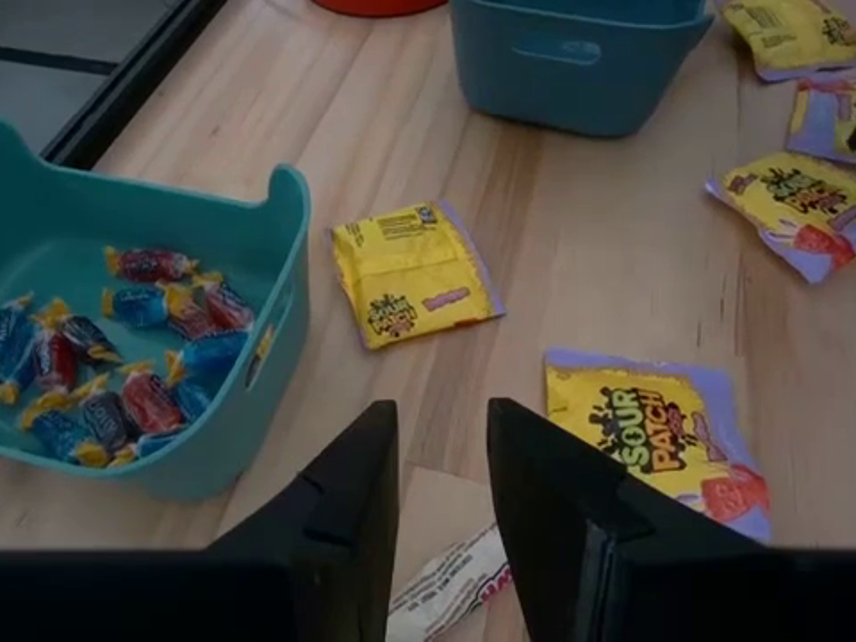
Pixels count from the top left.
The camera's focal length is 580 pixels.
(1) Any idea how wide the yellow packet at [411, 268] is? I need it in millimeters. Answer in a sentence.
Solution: Measured across, the yellow packet at [411, 268] comes to 72 mm.
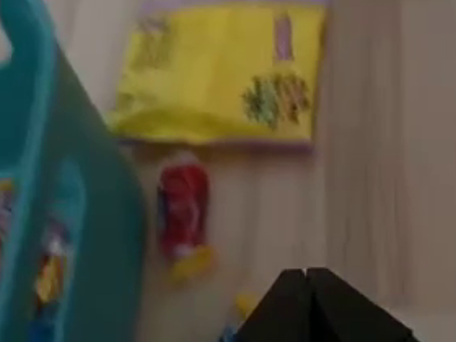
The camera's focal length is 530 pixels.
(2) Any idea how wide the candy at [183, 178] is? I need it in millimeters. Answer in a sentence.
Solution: Measured across, the candy at [183, 178] comes to 16 mm.
